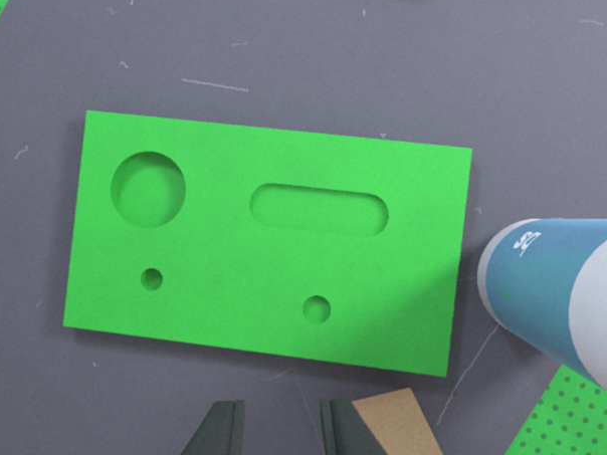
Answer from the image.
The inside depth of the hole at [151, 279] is 0.6 centimetres.
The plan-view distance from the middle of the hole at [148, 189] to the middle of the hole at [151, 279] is 4.9 centimetres.
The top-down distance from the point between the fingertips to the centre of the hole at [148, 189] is 10.8 centimetres.
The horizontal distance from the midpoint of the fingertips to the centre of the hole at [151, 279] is 8.5 centimetres.
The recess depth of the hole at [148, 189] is 0.9 centimetres.
